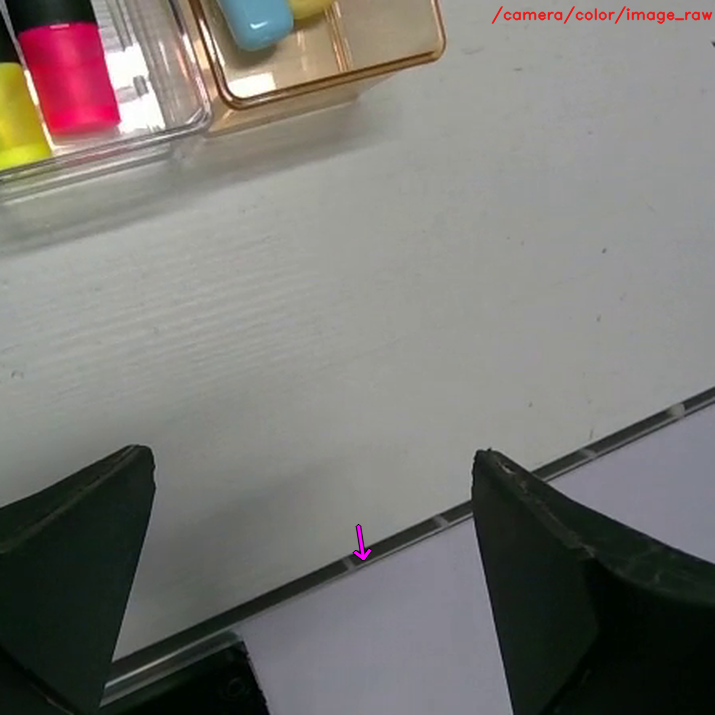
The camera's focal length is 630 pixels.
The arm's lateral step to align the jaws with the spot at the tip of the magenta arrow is 20 mm to the right.
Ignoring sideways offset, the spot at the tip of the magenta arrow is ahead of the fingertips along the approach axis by 52 mm.
